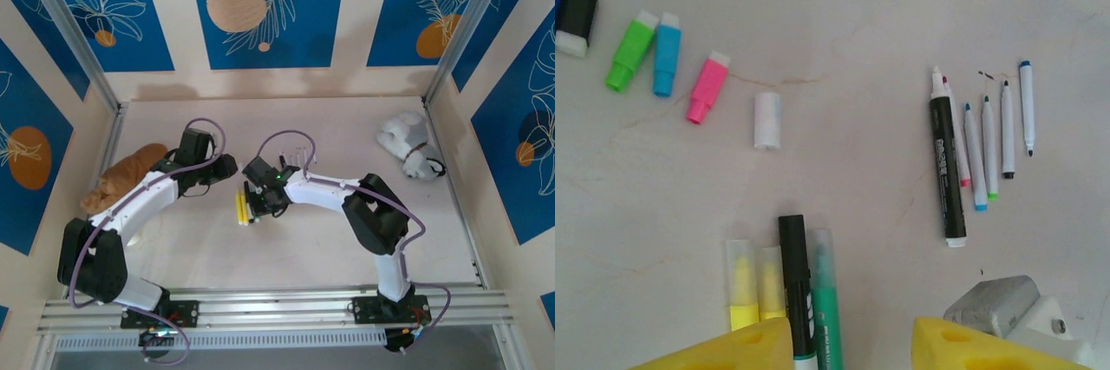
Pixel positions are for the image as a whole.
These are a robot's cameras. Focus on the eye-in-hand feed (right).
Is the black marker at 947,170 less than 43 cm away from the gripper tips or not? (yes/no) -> yes
